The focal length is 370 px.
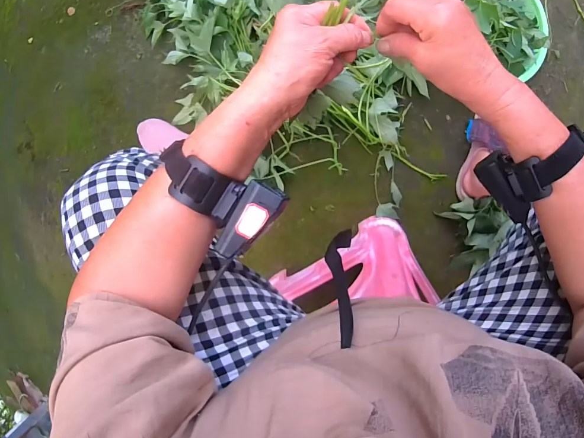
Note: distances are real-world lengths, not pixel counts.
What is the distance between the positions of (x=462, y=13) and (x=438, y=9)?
2.3 cm

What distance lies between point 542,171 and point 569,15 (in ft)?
2.454

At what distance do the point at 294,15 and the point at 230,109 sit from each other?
0.307 feet

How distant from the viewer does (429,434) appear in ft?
0.617

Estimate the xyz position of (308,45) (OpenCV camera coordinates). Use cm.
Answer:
(1.2, -13.2, 25.8)

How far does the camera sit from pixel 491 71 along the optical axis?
239 mm

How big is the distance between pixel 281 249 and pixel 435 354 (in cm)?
62.1

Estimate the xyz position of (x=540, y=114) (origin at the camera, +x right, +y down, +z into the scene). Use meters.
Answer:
(0.200, -0.082, 0.235)

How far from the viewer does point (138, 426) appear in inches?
6.61

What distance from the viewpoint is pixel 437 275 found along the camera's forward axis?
80.8 cm

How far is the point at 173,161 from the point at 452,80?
0.229 meters

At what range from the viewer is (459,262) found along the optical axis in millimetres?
785

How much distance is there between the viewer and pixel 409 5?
0.795ft

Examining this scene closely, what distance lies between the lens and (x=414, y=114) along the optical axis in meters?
0.716

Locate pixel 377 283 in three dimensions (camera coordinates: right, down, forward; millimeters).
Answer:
(137, 104, 568)

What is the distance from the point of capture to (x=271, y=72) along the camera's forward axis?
0.863 ft

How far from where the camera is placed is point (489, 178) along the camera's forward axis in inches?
12.13

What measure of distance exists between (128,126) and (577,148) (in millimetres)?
886
